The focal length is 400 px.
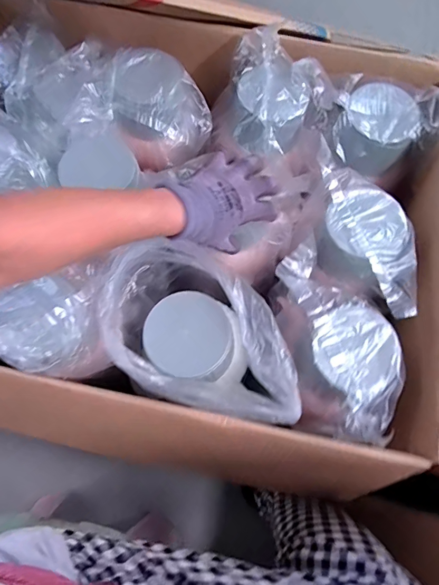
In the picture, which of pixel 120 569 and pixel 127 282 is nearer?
pixel 120 569

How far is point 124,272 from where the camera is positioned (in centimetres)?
50.0

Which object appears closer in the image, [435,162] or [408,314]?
[408,314]

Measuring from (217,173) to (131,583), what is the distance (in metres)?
0.421

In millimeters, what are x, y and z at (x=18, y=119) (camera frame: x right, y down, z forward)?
(-287, -247, 574)

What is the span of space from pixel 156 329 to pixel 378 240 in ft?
0.927

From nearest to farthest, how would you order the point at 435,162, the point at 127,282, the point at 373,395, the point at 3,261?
the point at 3,261
the point at 373,395
the point at 127,282
the point at 435,162

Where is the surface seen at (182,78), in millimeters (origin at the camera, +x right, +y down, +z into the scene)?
(-50, -290, 545)

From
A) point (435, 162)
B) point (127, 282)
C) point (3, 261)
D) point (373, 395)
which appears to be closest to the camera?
point (3, 261)

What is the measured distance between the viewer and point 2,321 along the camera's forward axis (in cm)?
41.9

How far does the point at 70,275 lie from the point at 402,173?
18.78 inches

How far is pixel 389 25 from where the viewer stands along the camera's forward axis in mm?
1236

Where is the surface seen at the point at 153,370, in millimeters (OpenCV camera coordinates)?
(-71, 85, 438)

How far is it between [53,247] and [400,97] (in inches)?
19.28

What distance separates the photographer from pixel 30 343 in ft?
1.366

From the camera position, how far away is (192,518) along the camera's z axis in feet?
2.449

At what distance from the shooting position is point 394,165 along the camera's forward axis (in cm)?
57.8

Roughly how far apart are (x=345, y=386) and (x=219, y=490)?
1.481ft

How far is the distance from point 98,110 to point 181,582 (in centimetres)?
55.4

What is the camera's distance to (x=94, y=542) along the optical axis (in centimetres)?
41.5

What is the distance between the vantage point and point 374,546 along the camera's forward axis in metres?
0.434

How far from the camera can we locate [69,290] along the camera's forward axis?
452 millimetres
